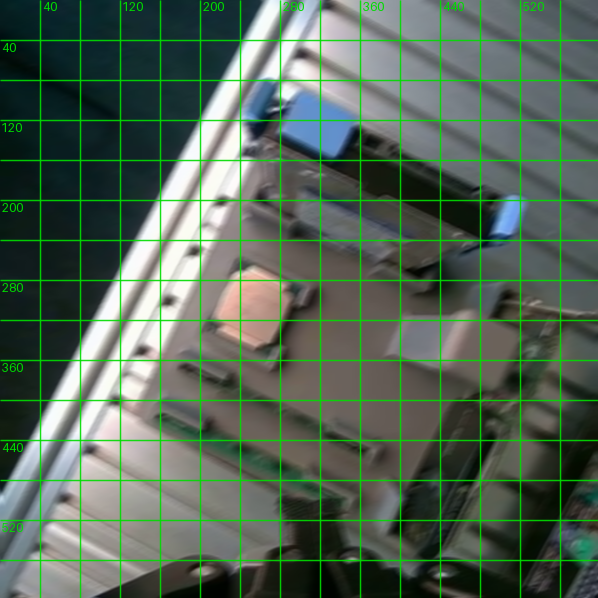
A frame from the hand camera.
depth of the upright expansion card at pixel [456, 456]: 0.294 m
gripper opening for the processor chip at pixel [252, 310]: 0.043 m
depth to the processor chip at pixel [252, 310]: 0.340 m
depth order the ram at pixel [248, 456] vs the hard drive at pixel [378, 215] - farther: The ram
